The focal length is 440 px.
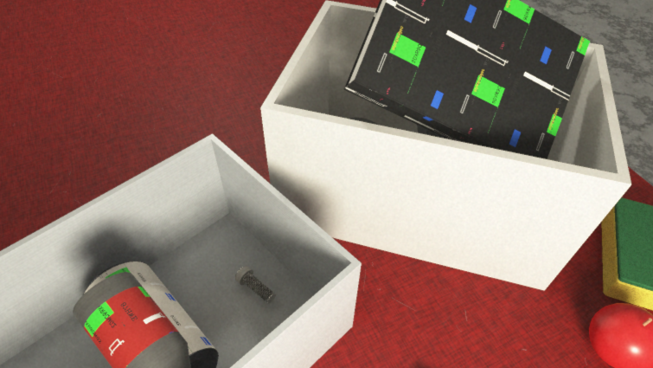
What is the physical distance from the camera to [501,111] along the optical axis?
392 mm

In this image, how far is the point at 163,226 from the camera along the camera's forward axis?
0.454 metres

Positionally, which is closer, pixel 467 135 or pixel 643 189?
pixel 467 135

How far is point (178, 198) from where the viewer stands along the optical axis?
0.446 meters

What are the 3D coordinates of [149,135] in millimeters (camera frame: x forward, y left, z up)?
(607, 241, 66)

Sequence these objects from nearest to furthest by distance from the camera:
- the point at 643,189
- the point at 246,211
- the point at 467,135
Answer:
the point at 467,135, the point at 246,211, the point at 643,189

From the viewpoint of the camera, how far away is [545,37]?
0.401 meters

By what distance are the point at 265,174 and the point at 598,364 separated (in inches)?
16.11

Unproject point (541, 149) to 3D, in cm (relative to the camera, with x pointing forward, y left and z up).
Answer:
(40.1, -19.5, 3.1)

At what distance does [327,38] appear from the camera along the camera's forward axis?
1.717ft

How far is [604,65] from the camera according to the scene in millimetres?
436

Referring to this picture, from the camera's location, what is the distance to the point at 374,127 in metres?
0.371

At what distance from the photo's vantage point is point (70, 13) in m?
0.813

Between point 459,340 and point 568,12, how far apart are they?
2.637 m

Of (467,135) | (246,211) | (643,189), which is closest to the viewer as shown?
(467,135)

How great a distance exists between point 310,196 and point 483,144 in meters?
0.176

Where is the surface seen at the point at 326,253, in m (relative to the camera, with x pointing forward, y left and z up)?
(0.370, 0.000, -0.058)

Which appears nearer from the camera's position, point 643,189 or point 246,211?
point 246,211

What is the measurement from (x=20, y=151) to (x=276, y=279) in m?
0.394

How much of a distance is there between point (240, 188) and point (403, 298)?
0.201m

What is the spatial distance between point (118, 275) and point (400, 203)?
249mm

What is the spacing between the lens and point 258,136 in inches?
23.98
